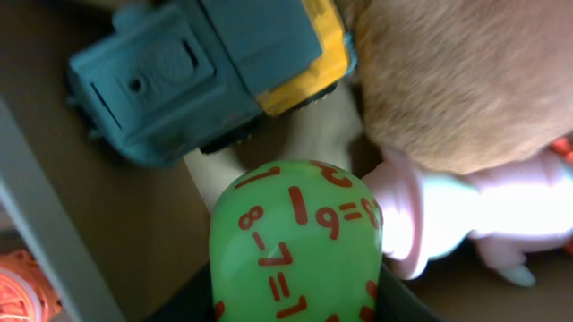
Considering only the pink toy at (502, 206) and the brown plush at (466, 63), is the pink toy at (502, 206) in the foreground or the background?
[1] the foreground [2] the background
Answer: 2
To approach the pink toy at (502, 206) from its side facing away from the gripper, should you come in from the left or right, in the camera's view?
[1] left [2] right
Answer: 2
If the brown plush at (466, 63) were pushed sideways toward the image's middle, would it go right or left?
[1] right [2] left
Answer: 2
